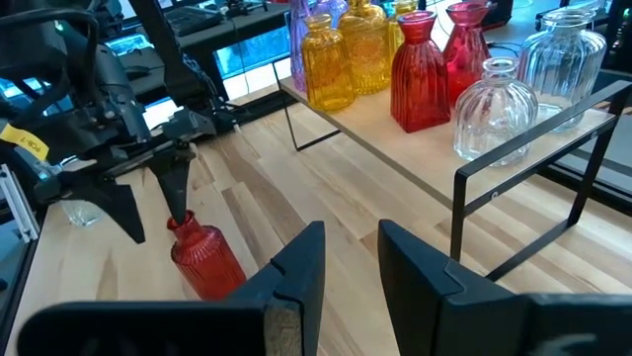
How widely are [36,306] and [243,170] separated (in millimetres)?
365

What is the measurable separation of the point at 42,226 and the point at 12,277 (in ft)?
0.412

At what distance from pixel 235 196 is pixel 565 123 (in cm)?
47.2

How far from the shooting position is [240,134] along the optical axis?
0.746m

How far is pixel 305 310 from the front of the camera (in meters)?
0.062

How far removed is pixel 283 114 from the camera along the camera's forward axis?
78.8 centimetres

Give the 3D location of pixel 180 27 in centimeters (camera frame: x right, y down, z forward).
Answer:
(-47.5, -51.2, 107.3)

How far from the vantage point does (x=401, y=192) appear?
1.621ft

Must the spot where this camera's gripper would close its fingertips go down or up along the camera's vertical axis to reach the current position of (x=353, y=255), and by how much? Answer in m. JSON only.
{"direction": "down", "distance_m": 0.080}

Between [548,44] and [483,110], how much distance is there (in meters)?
0.079

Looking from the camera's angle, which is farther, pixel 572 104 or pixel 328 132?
pixel 328 132

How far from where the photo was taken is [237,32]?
1093mm

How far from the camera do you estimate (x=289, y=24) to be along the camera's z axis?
0.419m

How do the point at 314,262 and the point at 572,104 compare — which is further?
the point at 572,104

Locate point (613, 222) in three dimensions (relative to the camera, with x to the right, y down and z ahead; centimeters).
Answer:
(35.0, 5.2, 38.1)

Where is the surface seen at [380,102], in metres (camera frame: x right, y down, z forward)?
(0.077, -0.100, 0.419)

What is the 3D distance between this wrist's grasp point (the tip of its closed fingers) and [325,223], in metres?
0.367

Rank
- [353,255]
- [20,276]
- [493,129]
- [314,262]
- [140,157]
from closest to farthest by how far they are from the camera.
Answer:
[314,262] < [493,129] < [140,157] < [353,255] < [20,276]

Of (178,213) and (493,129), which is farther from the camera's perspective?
(178,213)

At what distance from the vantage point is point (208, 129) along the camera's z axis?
360mm

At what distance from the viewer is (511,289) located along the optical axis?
343 millimetres

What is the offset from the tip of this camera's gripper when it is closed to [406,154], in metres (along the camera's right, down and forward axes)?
(0.074, -0.043, 0.211)

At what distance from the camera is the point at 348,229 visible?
0.456 metres

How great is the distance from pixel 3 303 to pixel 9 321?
47 mm

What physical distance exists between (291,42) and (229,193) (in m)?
0.284

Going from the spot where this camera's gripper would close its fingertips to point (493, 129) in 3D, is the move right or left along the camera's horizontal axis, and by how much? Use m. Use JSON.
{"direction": "right", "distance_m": 0.133}

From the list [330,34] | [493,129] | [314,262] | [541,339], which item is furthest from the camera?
[330,34]
